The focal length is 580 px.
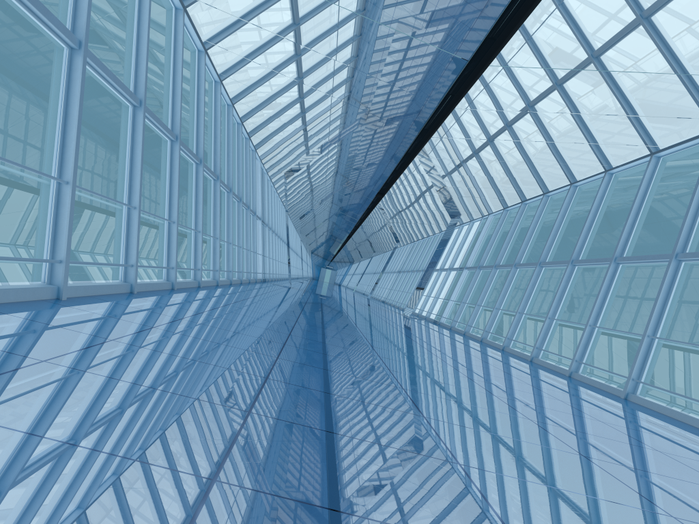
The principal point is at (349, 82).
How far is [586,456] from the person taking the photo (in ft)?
11.8

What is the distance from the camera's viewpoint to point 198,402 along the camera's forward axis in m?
2.68

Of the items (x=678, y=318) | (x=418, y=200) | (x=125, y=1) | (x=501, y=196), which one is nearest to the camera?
(x=501, y=196)

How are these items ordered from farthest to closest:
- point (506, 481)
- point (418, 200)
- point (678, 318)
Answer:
1. point (678, 318)
2. point (418, 200)
3. point (506, 481)

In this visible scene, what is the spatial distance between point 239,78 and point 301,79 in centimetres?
241

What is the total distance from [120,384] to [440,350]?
7.68m

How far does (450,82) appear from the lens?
26.5 ft

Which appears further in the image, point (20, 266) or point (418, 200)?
point (20, 266)

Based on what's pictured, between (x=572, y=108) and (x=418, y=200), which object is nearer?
(x=572, y=108)

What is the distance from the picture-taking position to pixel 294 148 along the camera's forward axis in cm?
1777

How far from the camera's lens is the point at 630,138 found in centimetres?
1057

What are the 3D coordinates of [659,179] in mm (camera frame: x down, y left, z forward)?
(6181, -19556, 36509)

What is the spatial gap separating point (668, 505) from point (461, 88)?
6.04 meters

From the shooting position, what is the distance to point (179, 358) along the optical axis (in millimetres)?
3590

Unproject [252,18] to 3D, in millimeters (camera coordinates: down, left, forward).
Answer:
(-1001, 1529, 9147)

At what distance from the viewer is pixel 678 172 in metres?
37.2

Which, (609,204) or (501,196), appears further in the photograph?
(609,204)

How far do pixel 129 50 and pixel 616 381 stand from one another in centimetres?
3153

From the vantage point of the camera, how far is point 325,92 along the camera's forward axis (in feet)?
36.3

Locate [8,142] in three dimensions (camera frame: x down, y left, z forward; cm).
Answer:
(345, 1948, 3303)

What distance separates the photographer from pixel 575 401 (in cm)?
656

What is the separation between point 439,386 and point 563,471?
86.5 inches

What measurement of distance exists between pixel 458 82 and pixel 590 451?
5117 millimetres
